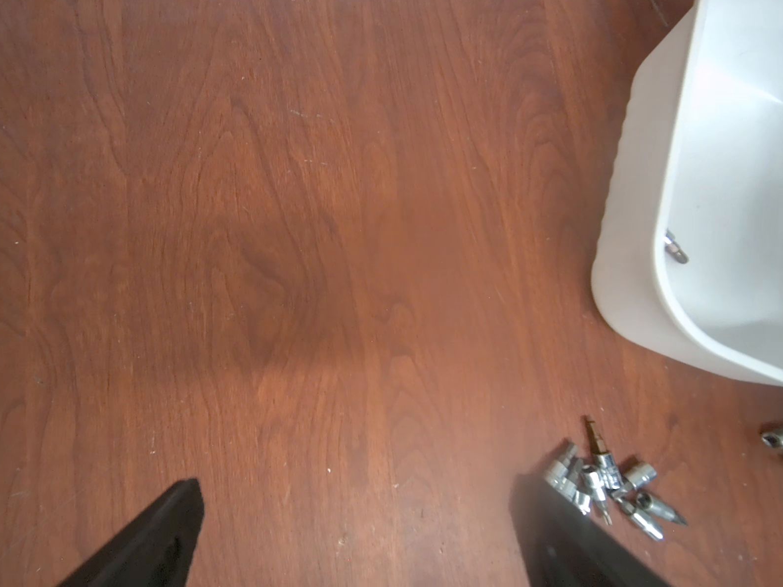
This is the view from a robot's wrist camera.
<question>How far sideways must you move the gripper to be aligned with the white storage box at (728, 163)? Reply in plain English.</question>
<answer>Compared with the fingertips, the white storage box at (728, 163) sits off to the side by 290mm to the right.</answer>
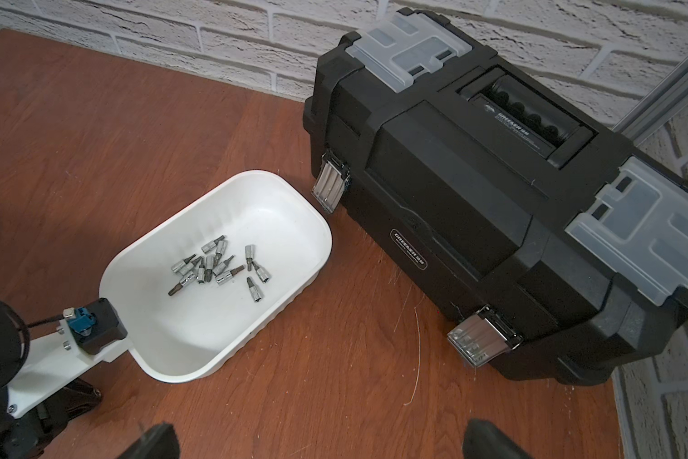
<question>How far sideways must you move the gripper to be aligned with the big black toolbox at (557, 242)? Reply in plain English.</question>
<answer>Compared with the fingertips, the big black toolbox at (557, 242) sits off to the side by 185mm to the right.</answer>
